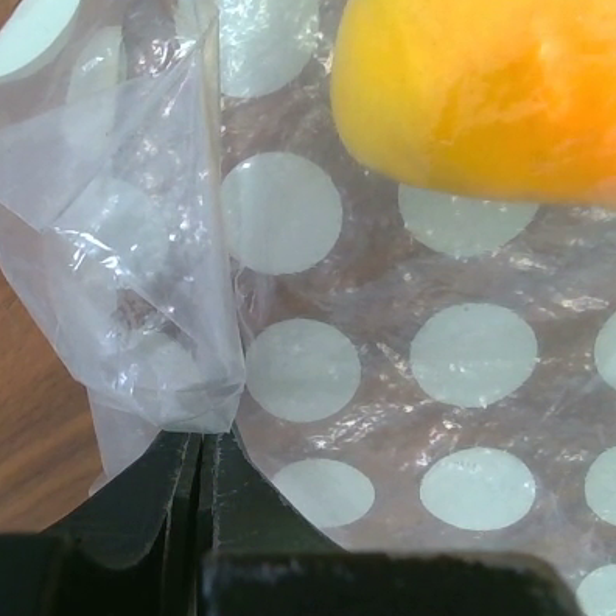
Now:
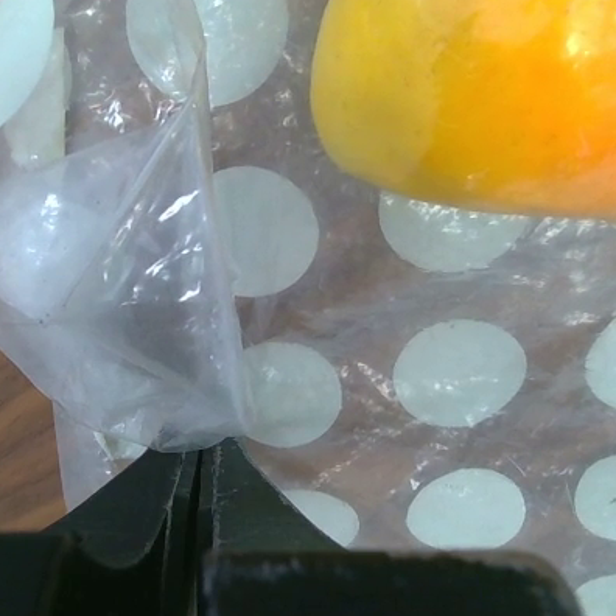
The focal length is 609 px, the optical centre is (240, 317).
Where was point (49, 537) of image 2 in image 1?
on the gripper
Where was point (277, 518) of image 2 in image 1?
on the gripper
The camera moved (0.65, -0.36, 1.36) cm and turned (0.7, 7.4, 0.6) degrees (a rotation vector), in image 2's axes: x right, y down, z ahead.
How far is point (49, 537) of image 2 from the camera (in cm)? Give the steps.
In image 1: it moves with the camera, so can't triangulate
Depth by eye ~ 3.5 cm
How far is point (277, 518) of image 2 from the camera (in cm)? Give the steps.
In image 1: it moves with the camera, so can't triangulate
Depth by eye ~ 8.5 cm
